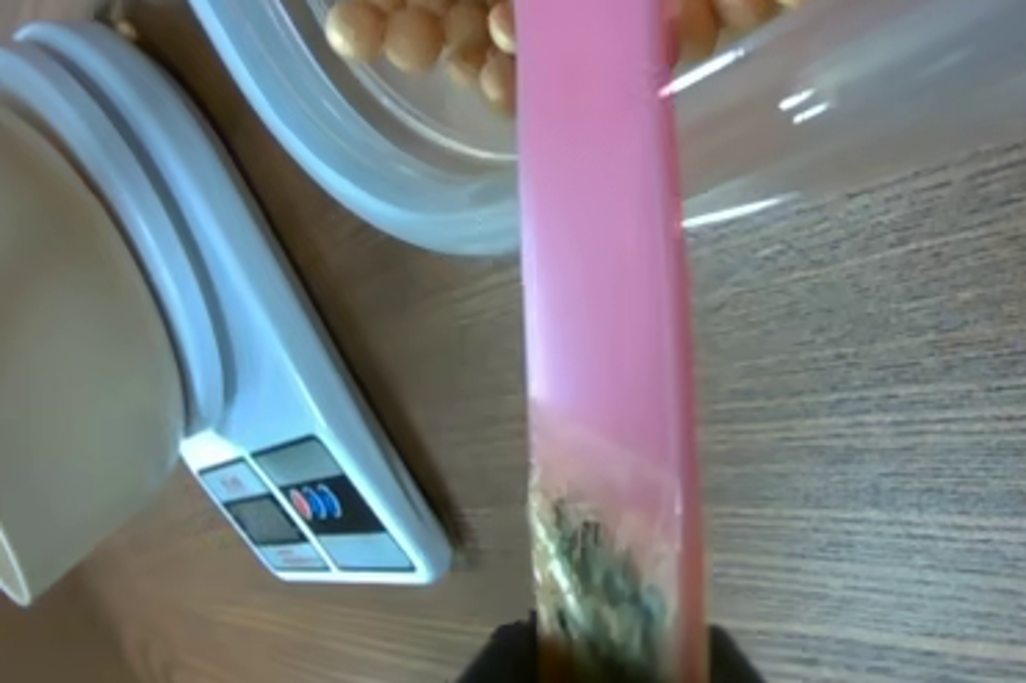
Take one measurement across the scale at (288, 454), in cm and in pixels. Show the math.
Actual size ≈ 21.1 cm
Opposite edges: (39, 22), (364, 582)
Size in pixels = √((364 - 39)² + (582 - 22)²) = 647 px
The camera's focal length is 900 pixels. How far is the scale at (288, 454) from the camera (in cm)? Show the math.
Distance = focal length · actual size / size in pixels = 900 · 21.1 / 647 = 29.4 cm
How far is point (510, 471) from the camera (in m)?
0.250
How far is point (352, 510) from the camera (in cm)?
29.2
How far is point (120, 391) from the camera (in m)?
0.253
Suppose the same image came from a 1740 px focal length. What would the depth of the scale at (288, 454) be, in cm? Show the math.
Distance = focal length · actual size / size in pixels = 1740 · 21.1 / 647 = 56.7 cm
